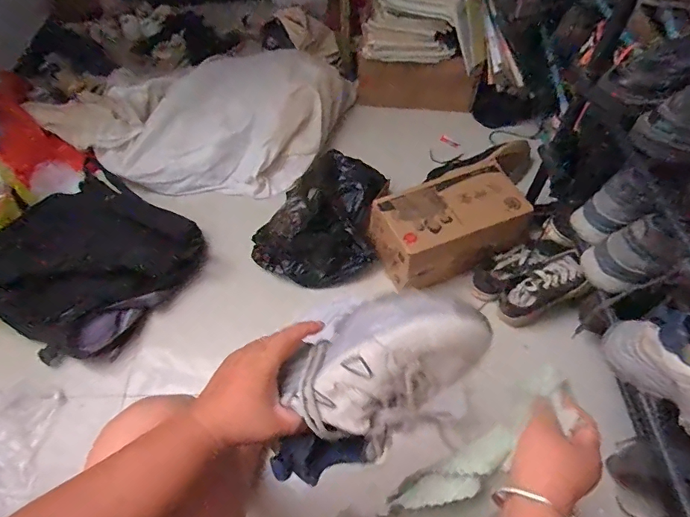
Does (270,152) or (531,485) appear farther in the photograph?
(270,152)

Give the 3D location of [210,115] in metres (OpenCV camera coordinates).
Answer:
(-0.417, -0.445, 1.340)

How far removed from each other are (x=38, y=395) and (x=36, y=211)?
481 mm

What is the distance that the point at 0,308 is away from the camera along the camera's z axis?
1000mm

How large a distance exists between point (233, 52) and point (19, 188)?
753 mm

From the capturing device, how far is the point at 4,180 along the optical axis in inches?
46.07

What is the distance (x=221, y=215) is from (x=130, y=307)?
327mm

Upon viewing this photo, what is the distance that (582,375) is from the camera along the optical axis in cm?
88.0

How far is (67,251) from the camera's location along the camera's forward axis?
41.69 inches

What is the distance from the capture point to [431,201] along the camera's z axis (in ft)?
3.172

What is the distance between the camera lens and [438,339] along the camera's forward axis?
1.315 feet

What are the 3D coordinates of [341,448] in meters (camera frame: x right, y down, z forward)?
(-0.004, 0.181, 0.419)

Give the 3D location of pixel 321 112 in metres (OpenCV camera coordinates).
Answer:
(-0.069, -0.412, 1.240)

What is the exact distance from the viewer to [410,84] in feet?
4.413

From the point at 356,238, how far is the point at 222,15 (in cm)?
79.5

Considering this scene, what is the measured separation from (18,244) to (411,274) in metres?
0.926

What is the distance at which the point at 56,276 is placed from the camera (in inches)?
40.95

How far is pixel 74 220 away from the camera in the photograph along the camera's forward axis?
111.1 centimetres

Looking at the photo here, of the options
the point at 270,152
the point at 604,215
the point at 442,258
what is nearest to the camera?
the point at 604,215

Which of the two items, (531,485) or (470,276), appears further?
(470,276)

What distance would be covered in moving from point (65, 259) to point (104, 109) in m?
0.571

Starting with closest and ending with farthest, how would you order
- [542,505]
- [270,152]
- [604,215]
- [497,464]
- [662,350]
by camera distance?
[542,505]
[497,464]
[662,350]
[604,215]
[270,152]
